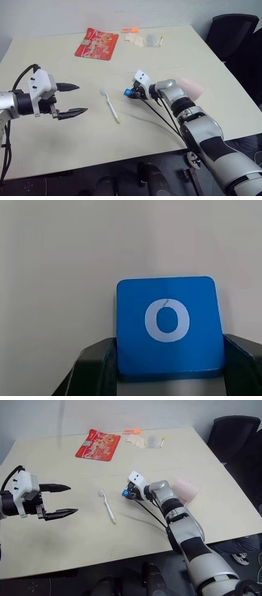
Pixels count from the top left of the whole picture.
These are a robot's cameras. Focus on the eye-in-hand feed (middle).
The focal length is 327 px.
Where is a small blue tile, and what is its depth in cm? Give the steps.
Position in the image: (167, 324)
Edge pixels: (115, 330), (221, 325)
Size in pixels = √((221 - 115)² + (330 - 325)²) = 106 px
True size ≈ 3.1 cm
Distance from the camera = focal length × true size / size in pixels = 327 × 3.1 / 106 = 9.6 cm
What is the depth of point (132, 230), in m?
0.127
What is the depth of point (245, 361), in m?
0.077
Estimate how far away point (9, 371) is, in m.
0.103
